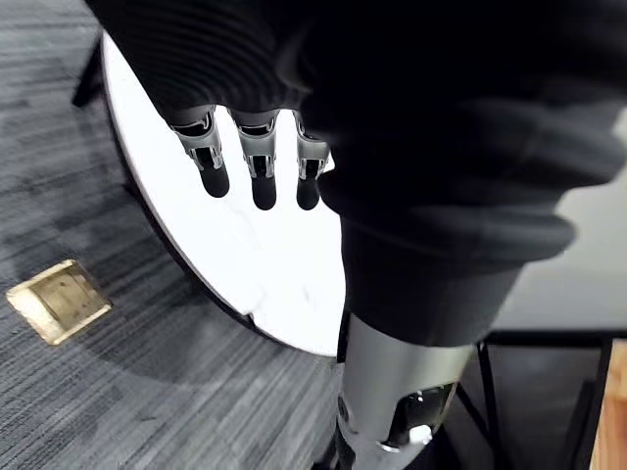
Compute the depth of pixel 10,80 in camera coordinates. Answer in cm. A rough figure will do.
I'd say 53 centimetres.

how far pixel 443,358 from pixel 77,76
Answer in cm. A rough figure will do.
Best guess: 85 centimetres.

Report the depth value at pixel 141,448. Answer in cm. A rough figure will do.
It's about 60 centimetres away.

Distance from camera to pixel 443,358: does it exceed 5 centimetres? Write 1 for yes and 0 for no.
1

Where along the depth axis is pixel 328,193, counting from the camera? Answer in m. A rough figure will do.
Pixel 328,193 sits about 0.07 metres away.

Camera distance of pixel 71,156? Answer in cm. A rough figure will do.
Its depth is about 59 centimetres.

